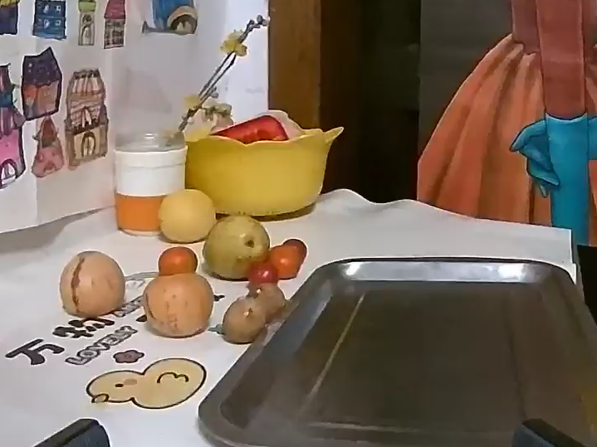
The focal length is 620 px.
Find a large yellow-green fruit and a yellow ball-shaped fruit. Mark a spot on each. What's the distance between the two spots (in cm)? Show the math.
Large yellow-green fruit: pixel (236, 245), depth ≈ 49.7 cm
Yellow ball-shaped fruit: pixel (185, 211), depth ≈ 62.3 cm
Difference across the image ≈ 7.9 cm
Depth difference = 62.3 - 49.7 = 12.6 cm
Total distance = sqrt(difference across the image^2 + depth difference^2) = sqrt(7.9^2 + 12.6^2) = 14.9 cm
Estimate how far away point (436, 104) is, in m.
1.009
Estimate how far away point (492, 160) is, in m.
1.007
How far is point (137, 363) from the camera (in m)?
0.359
